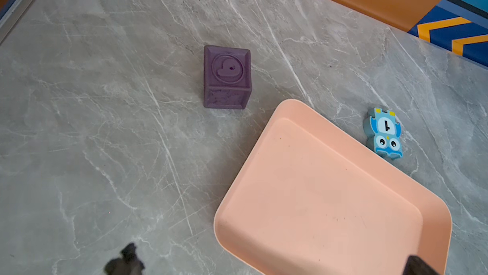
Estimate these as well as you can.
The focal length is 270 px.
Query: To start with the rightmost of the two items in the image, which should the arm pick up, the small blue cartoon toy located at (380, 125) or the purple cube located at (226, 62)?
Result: the small blue cartoon toy
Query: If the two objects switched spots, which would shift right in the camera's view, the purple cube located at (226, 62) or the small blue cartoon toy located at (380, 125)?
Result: the purple cube
